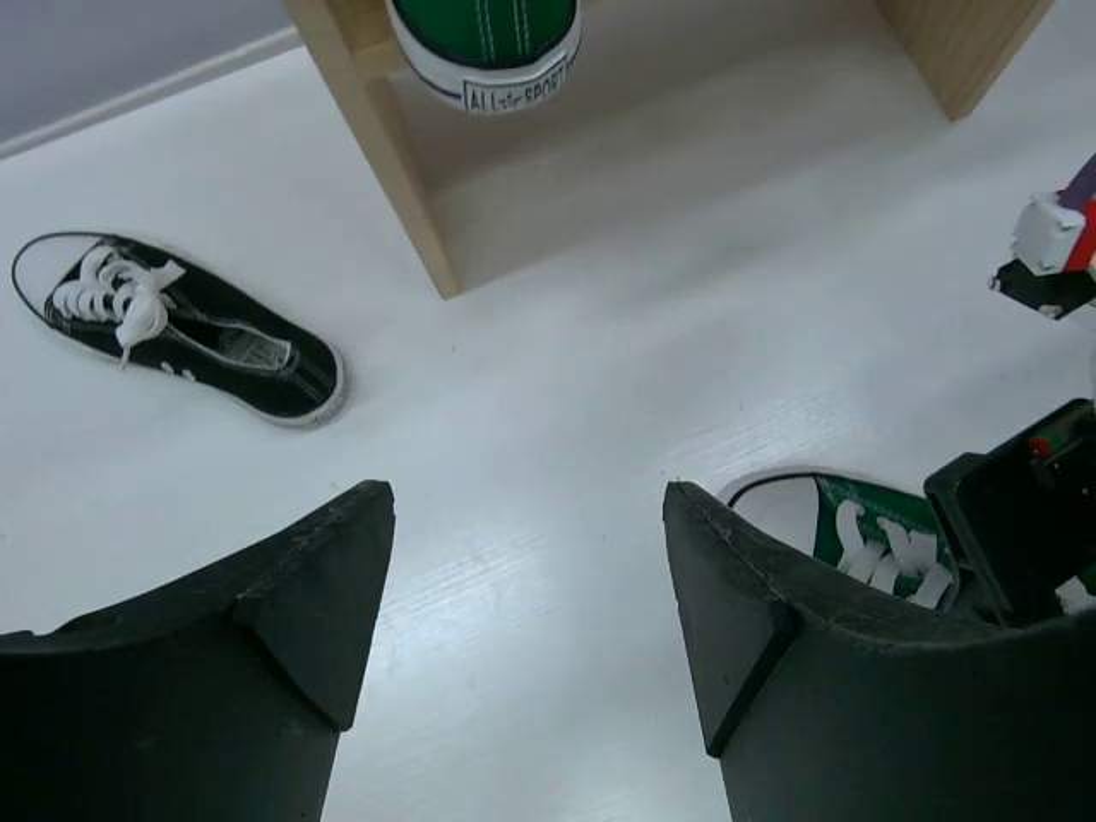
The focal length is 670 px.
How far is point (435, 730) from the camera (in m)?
0.39
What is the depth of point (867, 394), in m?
0.43
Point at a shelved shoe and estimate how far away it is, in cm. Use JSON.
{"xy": [485, 36], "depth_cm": 21.7}
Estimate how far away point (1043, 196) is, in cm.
20.9
